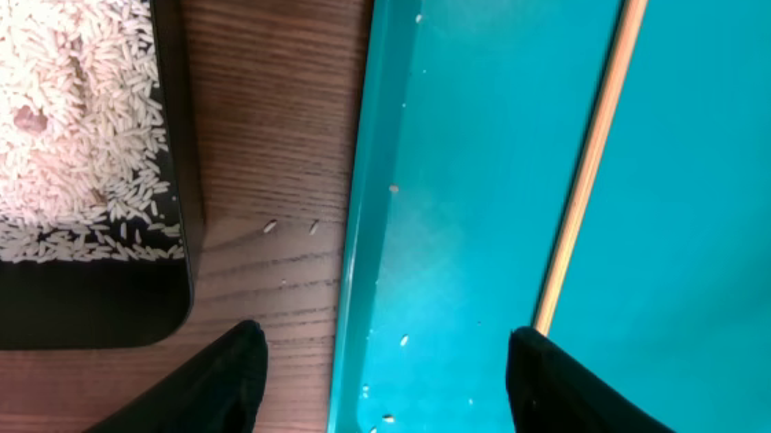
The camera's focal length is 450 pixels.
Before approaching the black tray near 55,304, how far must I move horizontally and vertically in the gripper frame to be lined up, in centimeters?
The gripper should go 12.6 centimeters left and 4.2 centimeters down.
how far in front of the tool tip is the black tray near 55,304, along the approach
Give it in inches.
I'd say 2.4 inches.
